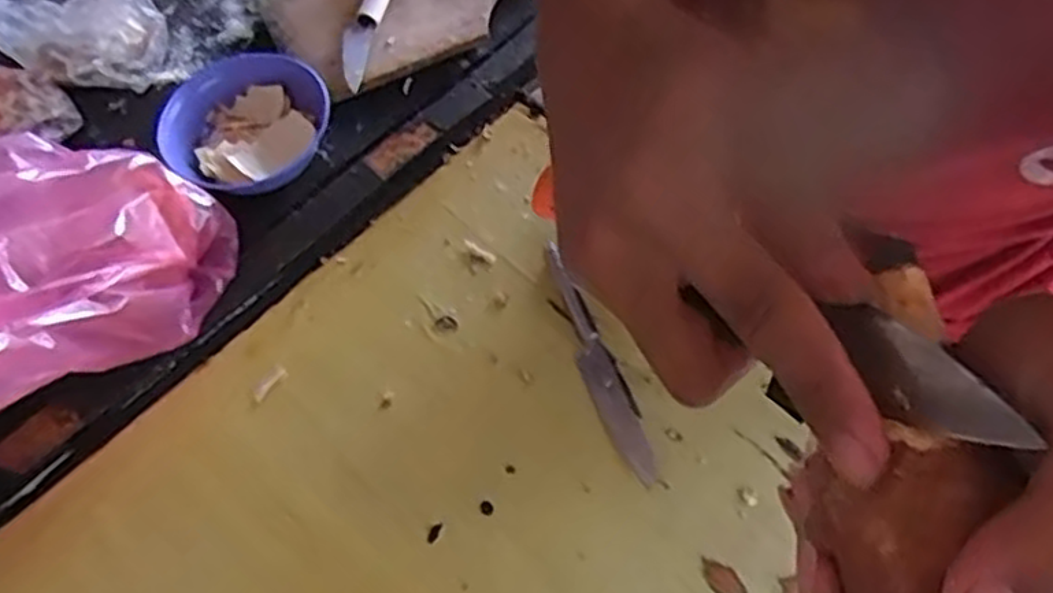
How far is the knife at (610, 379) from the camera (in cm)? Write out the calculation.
Edge pixels: (546, 251), (653, 486)
Real span parallel to the image plane ≈ 20.4 cm
Span in the image = √((653 - 546)² + (486 - 251)²) = 258 px
Focal length ≈ 870 px
Distance from the camera = focal length · real span / span in the image = 870 · 20.4 / 258 = 68.8 cm
